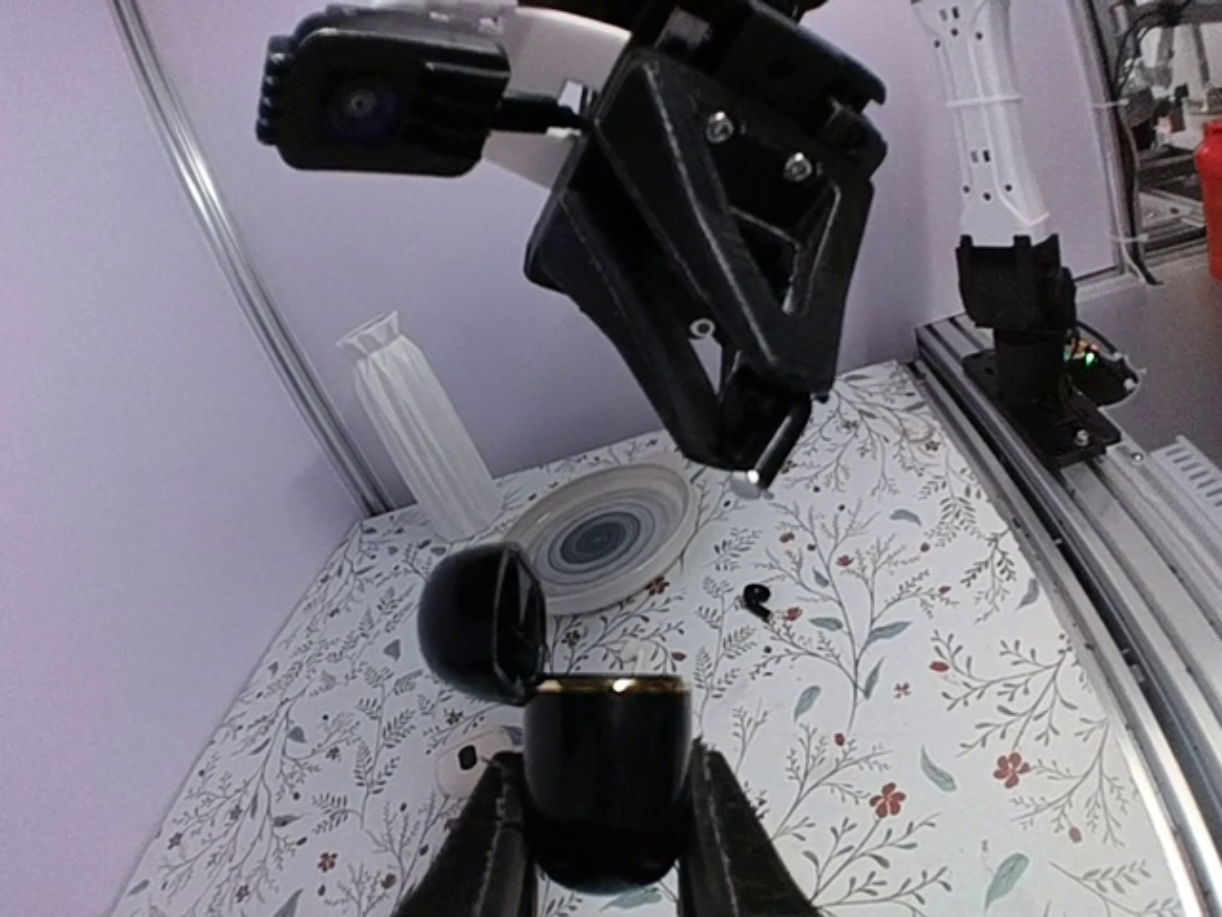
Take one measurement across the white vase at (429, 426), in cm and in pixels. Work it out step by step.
Actual size ≈ 8.1 cm
Endpoints: (386, 451), (456, 412)
Size in pixels = sqrt((456 - 386)^2 + (451 - 412)^2) = 80 px
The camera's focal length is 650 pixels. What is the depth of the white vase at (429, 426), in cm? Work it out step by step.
Distance = focal length * actual size / size in pixels = 650 * 8.1 / 80 = 65.8 cm
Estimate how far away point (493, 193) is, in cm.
65.4
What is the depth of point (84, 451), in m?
0.480
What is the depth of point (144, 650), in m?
0.485
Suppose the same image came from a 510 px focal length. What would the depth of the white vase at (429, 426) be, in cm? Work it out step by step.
Distance = focal length * actual size / size in pixels = 510 * 8.1 / 80 = 51.6 cm
